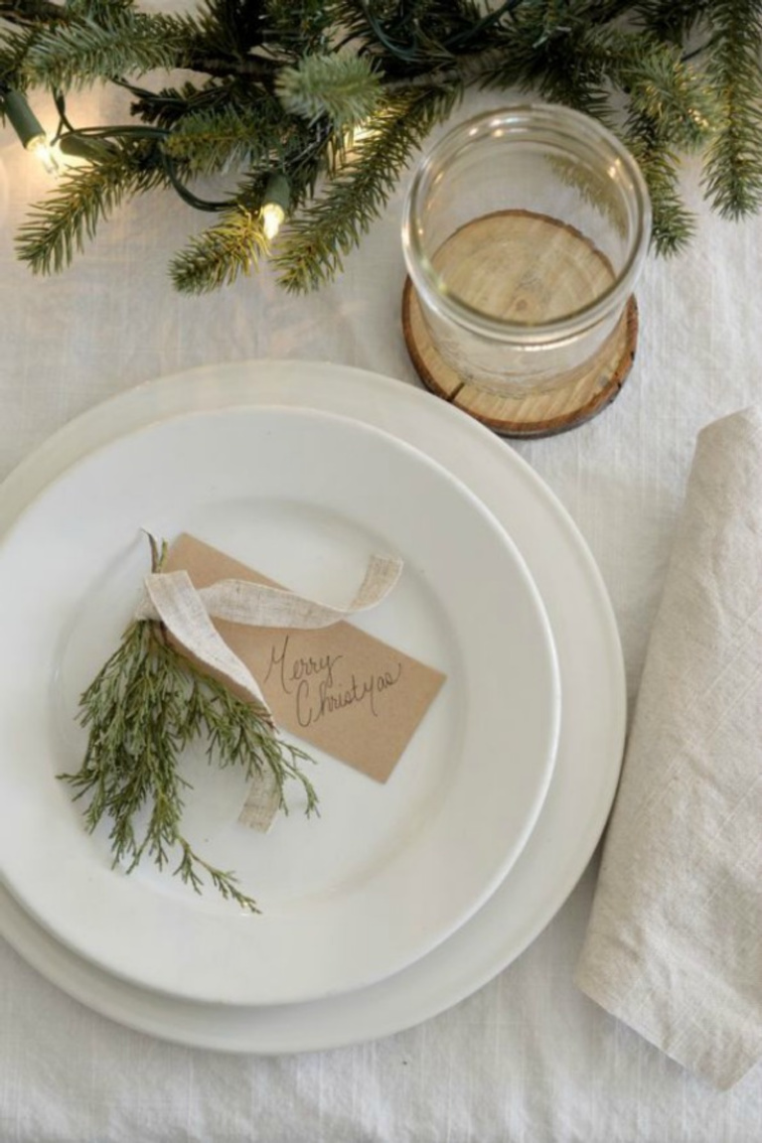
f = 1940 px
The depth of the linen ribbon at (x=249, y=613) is 72 centimeters.
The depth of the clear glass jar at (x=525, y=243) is 74 centimeters.
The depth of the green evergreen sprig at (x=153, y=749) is 71 centimeters.
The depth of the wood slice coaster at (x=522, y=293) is 74 centimeters.
